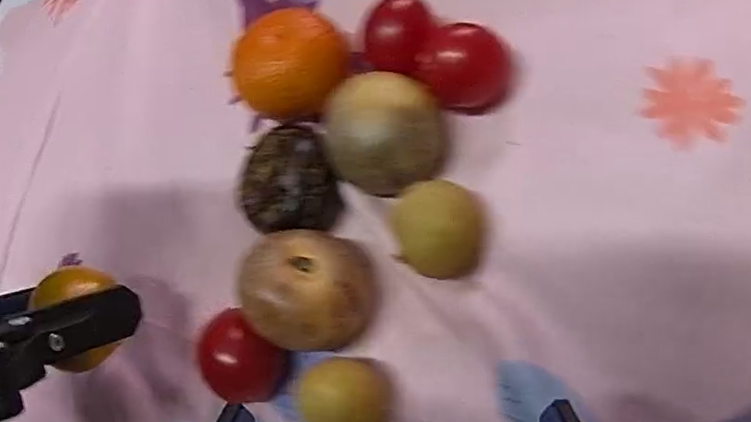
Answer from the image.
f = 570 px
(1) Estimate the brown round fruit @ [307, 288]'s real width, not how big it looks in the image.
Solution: approx. 0.043 m
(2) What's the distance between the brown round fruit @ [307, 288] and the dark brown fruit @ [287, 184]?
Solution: approx. 0.043 m
